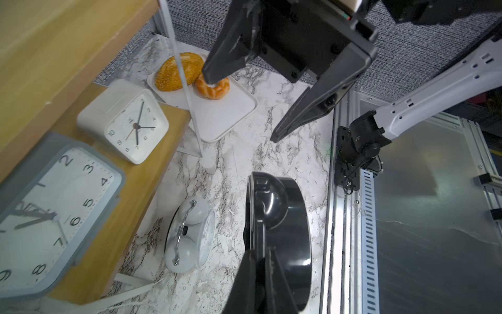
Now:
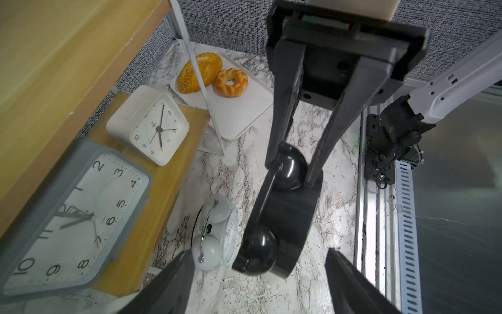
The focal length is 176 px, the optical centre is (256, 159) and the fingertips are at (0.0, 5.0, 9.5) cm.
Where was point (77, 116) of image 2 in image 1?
[54, 106]
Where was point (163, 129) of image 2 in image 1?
[141, 126]
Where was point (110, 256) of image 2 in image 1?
[72, 261]
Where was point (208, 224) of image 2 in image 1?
[185, 226]
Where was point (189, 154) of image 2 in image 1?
[167, 154]
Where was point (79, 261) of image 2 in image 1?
[34, 266]
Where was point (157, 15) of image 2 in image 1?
[146, 13]
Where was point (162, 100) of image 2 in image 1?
[142, 96]
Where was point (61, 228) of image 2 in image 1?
[16, 228]
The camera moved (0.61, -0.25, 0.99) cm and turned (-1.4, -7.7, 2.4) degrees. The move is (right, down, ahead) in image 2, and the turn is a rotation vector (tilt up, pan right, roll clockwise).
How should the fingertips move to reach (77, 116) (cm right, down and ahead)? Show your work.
In image 1: (54, 106)
Lens distortion: small
Corrected for the turn = (54, 106) rotated by (1.4, 7.7, -2.4) degrees = (99, 115)
Shift in x = 99 - 77 = 22 px
Pixels from centre = 99 - 256 = -157 px
Depth = (focal length * move right - pixels from centre * move ahead) / shift = (176 * 0.61 - (-157) * 0.99) / 22 = (107.36 - (-155.43)) / 22 = 262.79 / 22 = 11.9 cm
Right of the camera = (x - centre x) * depth / focal length = (77 - 256) * 11.9 / 176 = -12.1 cm
Down from the camera = (y - centre y) * depth / focal length = (116 - 159) * 11.9 / 176 = -2.9 cm
From the fingertips = (right, down, depth) - fingertips = (-12.1, -2.9, 11.9) - (0.0, 5.0, 9.5) = (-12.1, -7.9, 2.4) cm
Is that point where the fingertips would close? no
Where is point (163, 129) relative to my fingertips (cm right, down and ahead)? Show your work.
In image 1: (141, 126)
Lens distortion: small
Corrected for the turn = (141, 126) rotated by (1.4, 7.7, -2.4) degrees = (171, 128)
Shift in x = 171 - 163 = 8 px, too small to triangulate
Depth by eye ≈ 26.2 cm
Right of the camera ≈ -14.0 cm
Down from the camera ≈ -4.3 cm
From the fingertips = (right, down, depth) - fingertips = (-14.0, -4.3, 26.2) - (0.0, 5.0, 9.5) = (-14.0, -9.3, 16.7) cm
Is that point where the fingertips would close? no
